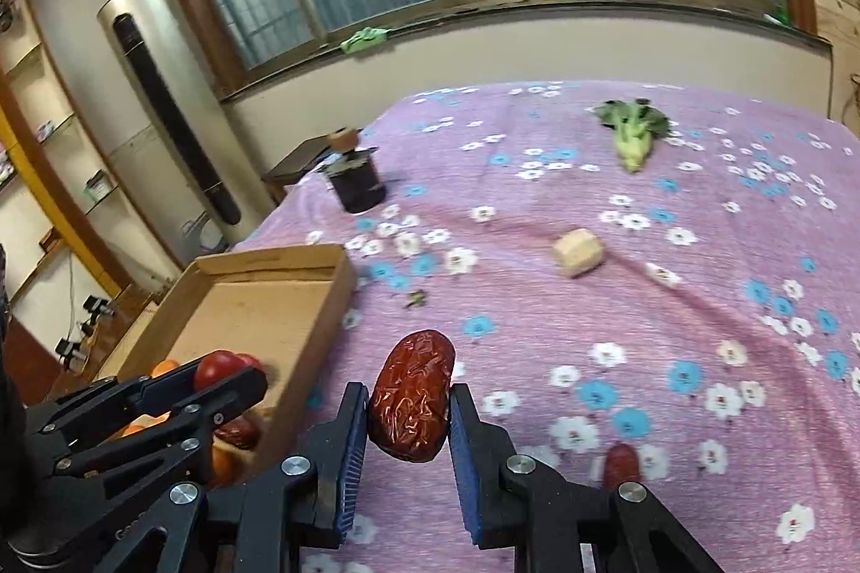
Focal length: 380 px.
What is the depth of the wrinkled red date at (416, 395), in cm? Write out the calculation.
Real size ≈ 2.3 cm
Edges: (373, 391), (448, 398)
Apparent size = √((448 − 373)² + (398 − 391)²) = 75 px
Distance from the camera = focal length × real size ÷ apparent size = 380 × 2.3 ÷ 75 = 11.7 cm
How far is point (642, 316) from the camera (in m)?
0.209
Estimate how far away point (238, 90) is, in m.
1.650
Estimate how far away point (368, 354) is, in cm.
27.0
